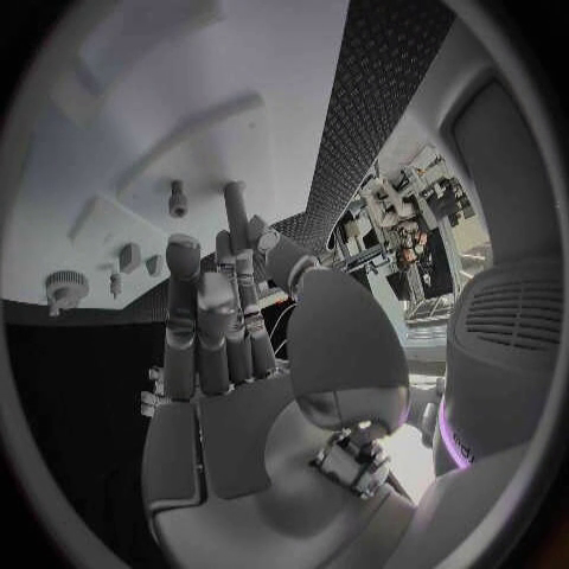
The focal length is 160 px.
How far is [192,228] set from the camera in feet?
0.489

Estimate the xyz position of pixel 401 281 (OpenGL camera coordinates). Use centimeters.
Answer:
(211.0, 3.2, -232.1)

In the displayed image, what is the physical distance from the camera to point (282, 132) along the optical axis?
0.098 metres

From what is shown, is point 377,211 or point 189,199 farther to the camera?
point 377,211

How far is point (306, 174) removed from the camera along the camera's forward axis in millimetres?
156

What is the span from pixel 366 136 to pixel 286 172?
0.318ft

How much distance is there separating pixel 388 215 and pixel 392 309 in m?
1.576

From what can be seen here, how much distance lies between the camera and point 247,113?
7.1cm

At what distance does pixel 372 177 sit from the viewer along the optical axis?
1.550 m

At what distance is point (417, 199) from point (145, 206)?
9.180 ft

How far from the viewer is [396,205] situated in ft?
5.728

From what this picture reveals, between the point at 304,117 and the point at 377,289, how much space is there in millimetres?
3273

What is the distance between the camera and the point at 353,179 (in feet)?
0.666

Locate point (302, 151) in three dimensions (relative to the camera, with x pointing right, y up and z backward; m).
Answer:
(0.020, 0.095, -0.123)

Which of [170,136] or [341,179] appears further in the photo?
[341,179]

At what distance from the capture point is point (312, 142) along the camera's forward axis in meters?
0.117

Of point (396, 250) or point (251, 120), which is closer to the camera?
point (251, 120)

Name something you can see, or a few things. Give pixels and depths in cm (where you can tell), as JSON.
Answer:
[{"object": "short peg", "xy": [179, 199], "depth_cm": 8.7}, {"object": "gear", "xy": [65, 288]}]
